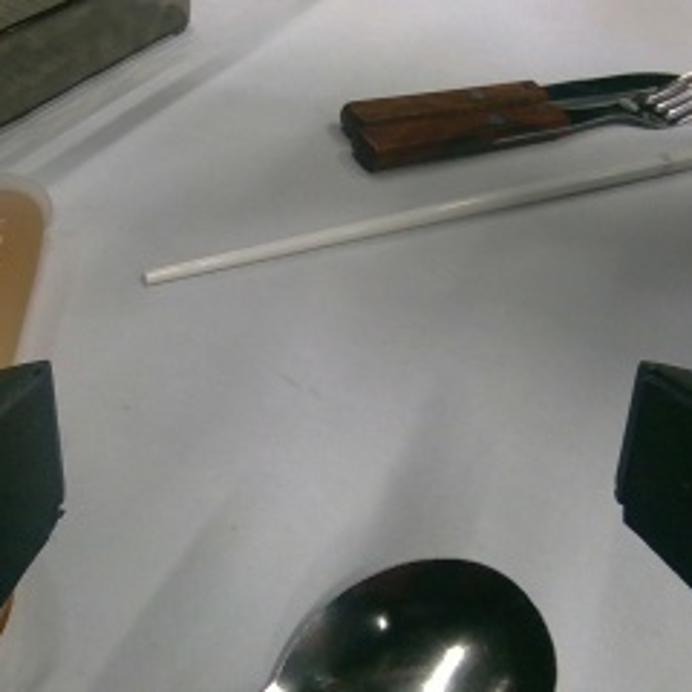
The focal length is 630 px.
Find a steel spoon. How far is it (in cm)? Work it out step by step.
Position in the image: (428, 638)
Endpoints: (301, 625), (543, 625)
Span in pixels = 543 − 301 = 242 px
Actual span ≈ 4.5 cm
Depth = focal length × actual span / span in pixels = 630 × 4.5 / 242 = 11.7 cm
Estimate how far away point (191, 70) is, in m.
0.25
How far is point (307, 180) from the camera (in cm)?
21.9
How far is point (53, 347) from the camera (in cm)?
16.1
